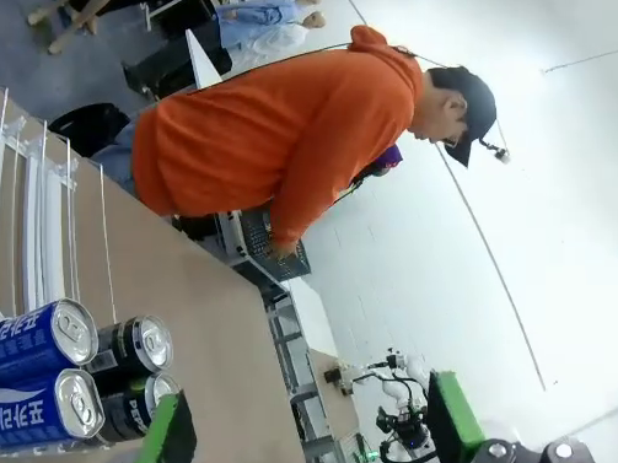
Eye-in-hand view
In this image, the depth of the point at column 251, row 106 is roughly 96.6 cm.
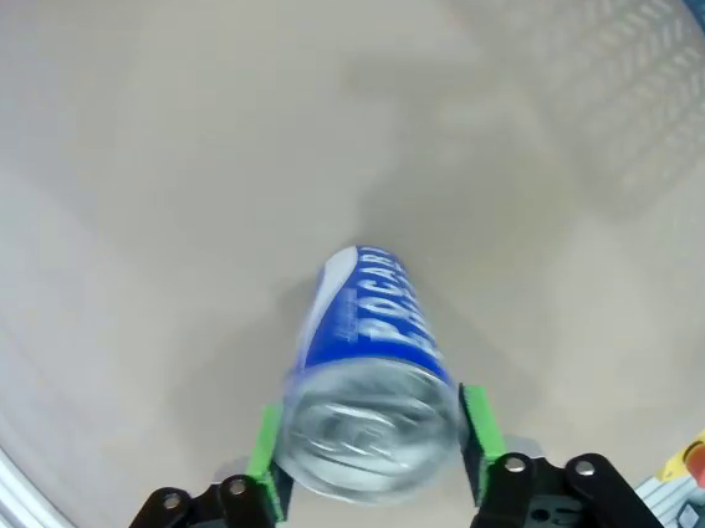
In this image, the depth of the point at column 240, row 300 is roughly 24.9 cm.
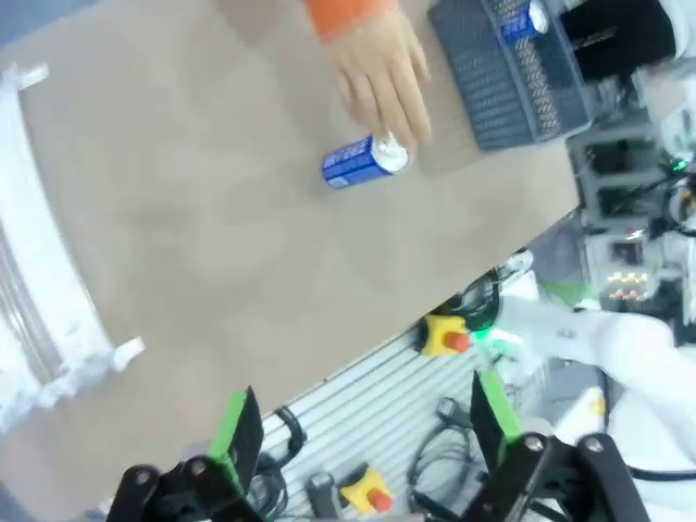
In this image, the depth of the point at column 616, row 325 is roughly 57.6 cm.
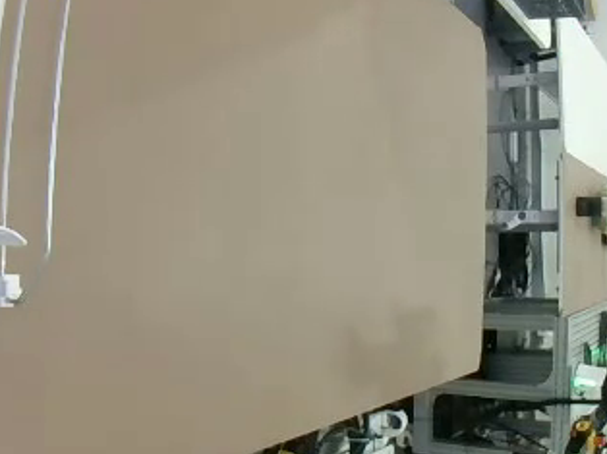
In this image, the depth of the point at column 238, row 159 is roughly 62.9 cm.
